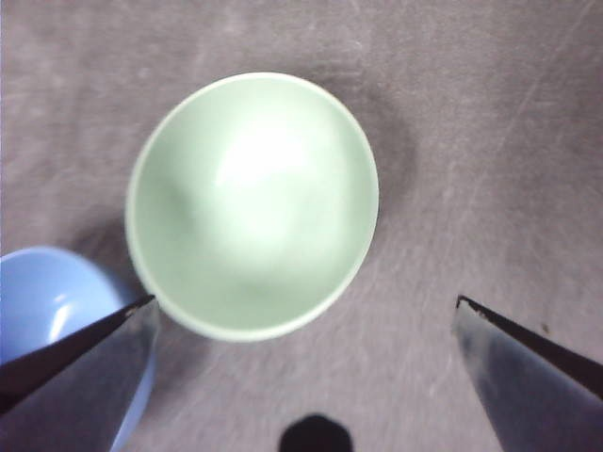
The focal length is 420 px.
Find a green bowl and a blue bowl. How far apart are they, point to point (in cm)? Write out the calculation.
Green bowl: pixel (252, 204), depth ≈ 27.1 cm
Blue bowl: pixel (53, 287), depth ≈ 28.2 cm
Gap in the image plane ≈ 14.3 cm
Depth gap = 28.2 − 27.1 = 1.1 cm
Distance = √(gap in the image plane² + depth gap²) = √(14.3² + 1.1²) = 14.3 cm
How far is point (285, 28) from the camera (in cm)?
28.6
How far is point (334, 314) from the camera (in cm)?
25.2
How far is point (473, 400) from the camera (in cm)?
22.8
